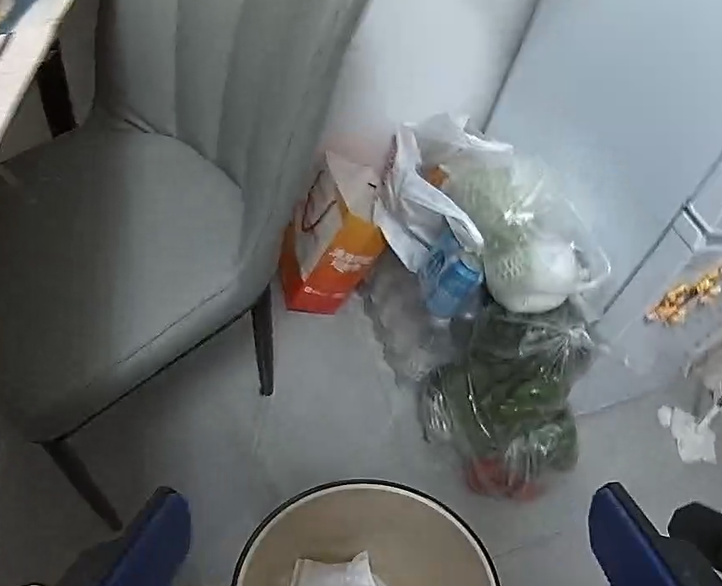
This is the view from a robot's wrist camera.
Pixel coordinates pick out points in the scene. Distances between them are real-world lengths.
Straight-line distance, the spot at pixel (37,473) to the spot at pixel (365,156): 35 in.
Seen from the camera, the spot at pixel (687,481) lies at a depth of 40 in.
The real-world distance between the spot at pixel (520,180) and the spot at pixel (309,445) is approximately 23 in.
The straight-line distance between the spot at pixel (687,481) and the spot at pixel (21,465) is 58 in.
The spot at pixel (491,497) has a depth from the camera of 36 in.
